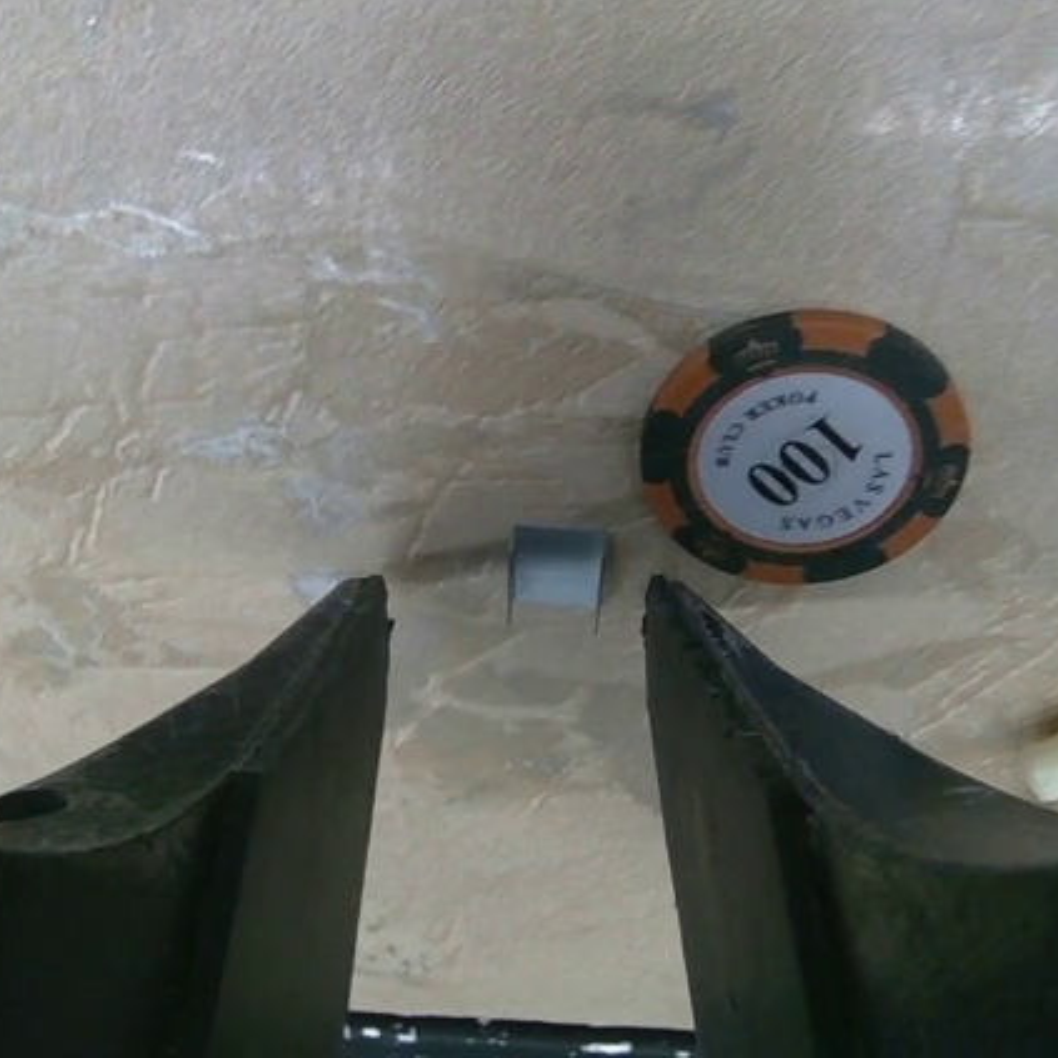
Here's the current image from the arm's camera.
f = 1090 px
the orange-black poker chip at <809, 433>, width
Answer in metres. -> 0.039 metres
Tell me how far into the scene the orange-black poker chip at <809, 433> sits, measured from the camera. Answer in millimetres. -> 132 millimetres
